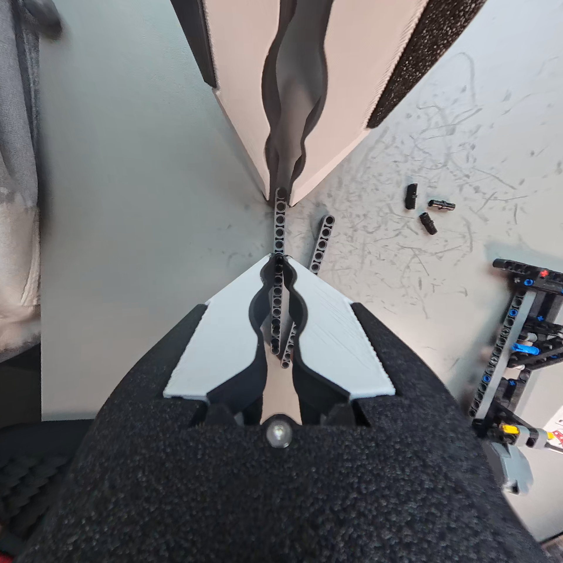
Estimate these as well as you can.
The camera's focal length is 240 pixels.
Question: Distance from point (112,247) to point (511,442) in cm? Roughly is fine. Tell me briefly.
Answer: Roughly 31cm in a straight line.

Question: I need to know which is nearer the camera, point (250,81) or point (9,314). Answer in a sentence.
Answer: It looks like point (250,81) is nearer.

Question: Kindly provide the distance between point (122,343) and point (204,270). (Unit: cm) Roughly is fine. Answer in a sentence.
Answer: My estimate is 9cm.

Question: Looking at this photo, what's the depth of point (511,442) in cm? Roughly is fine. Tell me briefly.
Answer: About 17cm from the camera.

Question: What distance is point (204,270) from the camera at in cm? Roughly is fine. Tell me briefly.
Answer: Close to 17cm.

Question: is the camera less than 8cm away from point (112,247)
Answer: no

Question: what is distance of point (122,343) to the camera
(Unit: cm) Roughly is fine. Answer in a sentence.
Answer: Point (122,343) sits about 18cm away.

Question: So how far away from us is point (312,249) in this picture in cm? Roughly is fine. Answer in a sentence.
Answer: It's roughly 17cm from the lens.

